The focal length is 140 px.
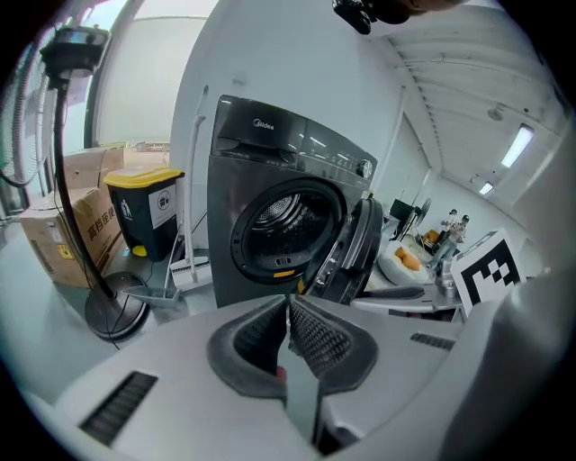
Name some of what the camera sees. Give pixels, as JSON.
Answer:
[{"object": "washing machine", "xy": [270, 216]}]

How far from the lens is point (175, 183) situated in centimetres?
73.1

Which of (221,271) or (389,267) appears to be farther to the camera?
(389,267)

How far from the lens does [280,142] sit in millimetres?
302

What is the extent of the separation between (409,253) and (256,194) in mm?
2725

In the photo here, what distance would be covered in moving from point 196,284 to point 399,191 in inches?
164.14

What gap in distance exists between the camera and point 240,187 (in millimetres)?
325

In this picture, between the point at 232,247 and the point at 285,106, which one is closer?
the point at 232,247

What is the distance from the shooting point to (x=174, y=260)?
2.278 feet

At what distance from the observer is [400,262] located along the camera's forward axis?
5.929 feet

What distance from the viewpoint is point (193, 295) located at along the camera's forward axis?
65.7cm

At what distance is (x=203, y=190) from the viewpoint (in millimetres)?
809

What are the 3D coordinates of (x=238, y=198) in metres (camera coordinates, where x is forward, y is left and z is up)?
(0.339, 0.123, 0.073)

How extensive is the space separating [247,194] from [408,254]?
2718mm

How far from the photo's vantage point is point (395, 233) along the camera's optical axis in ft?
7.233

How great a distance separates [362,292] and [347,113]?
64.77 inches

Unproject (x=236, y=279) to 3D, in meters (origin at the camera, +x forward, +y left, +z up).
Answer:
(0.500, 0.198, -0.210)

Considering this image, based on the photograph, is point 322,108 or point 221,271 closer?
point 221,271
